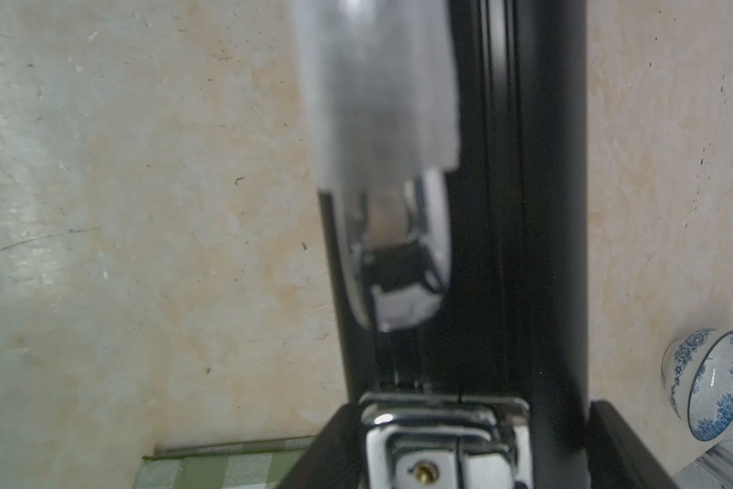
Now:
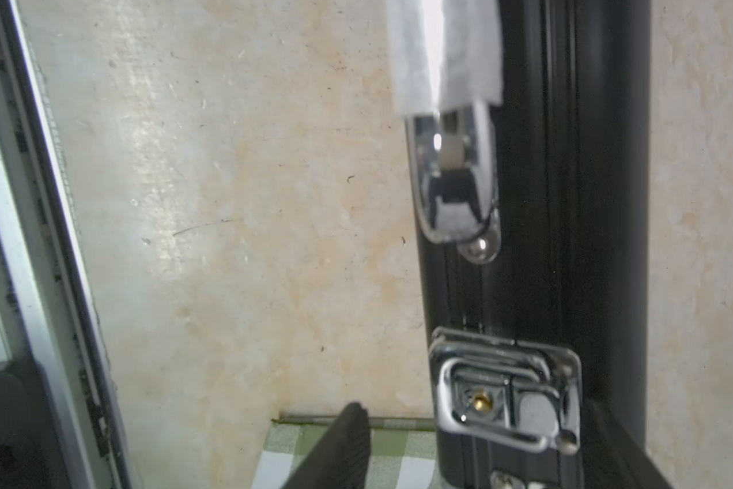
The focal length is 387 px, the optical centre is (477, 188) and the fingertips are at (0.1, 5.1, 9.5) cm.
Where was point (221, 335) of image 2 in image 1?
[73, 365]
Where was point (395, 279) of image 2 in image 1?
[295, 289]
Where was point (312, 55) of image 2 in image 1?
[188, 42]
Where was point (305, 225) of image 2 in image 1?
[182, 233]
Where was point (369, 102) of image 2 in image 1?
[260, 96]
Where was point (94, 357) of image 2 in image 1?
out of view
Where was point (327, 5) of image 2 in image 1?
out of view
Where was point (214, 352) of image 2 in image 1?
[64, 385]
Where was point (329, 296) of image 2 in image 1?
[215, 312]
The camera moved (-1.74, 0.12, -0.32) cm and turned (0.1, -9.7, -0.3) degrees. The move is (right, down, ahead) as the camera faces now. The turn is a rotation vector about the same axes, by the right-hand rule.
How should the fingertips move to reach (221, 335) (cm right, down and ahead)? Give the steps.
Match in image 1: (73, 365)
Lens distortion: small
Corrected for the turn = (73, 365) rotated by (-0.1, 9.7, 0.3) degrees = (189, 339)
Disparity in x = 189 - 221 = -32 px
Pixels from centre = 189 - 477 = -288 px
Depth = (focal length * move right - pixels from centre * move ahead) / disparity = (387 * (-1.74) - (-288) * (-0.32)) / (-32) = (-673.38 - 92.16) / (-32) = -765.54 / (-32) = 23.9 cm
Right of the camera ~ -15.9 cm
Down from the camera ~ 8.4 cm
From the fingertips = (right, down, depth) - fingertips = (-15.9, 8.4, 23.9) - (0.1, 5.1, 9.5) = (-16.0, 3.3, 14.4) cm
Between the fingers? no
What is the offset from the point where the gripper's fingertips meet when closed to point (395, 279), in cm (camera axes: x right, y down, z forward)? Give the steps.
Match in image 1: (295, 289)
Lens distortion: small
Corrected for the turn = (295, 289) rotated by (-0.1, 9.7, 0.3) degrees = (369, 283)
Disparity in x = 369 - 395 = -26 px
Pixels from centre = 369 - 477 = -108 px
Depth = (focal length * move right - pixels from centre * move ahead) / disparity = (387 * (-1.74) - (-108) * (-0.32)) / (-26) = (-673.38 - 34.56) / (-26) = -707.94 / (-26) = 27.2 cm
Right of the camera ~ -5.8 cm
Down from the camera ~ 6.0 cm
From the fingertips = (right, down, depth) - fingertips = (-5.8, 6.0, 27.2) - (0.1, 5.1, 9.5) = (-5.9, 0.9, 17.7) cm
Between the fingers? no
